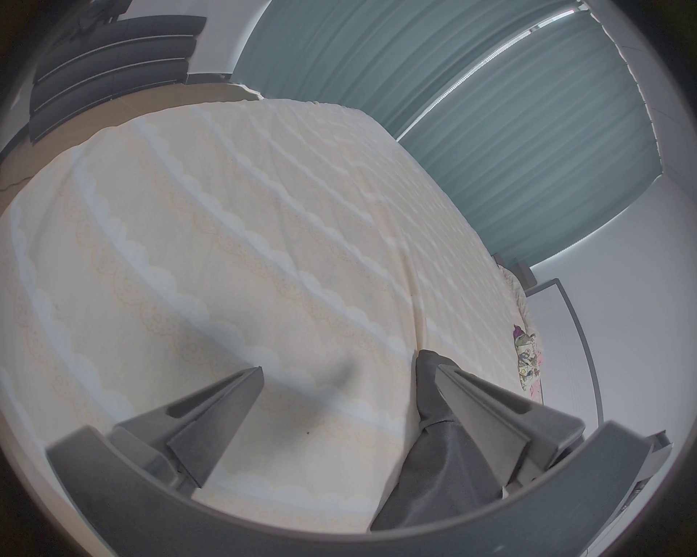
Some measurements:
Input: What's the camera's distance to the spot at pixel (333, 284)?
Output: around 178mm
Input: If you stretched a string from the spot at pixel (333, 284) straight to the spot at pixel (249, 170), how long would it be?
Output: around 153mm
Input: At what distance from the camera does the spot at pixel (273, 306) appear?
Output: around 133mm
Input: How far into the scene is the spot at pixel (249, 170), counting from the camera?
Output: around 172mm
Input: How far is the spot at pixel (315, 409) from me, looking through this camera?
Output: around 116mm
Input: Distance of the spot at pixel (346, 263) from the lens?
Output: around 202mm
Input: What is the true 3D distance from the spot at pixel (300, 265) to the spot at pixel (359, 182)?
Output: around 226mm
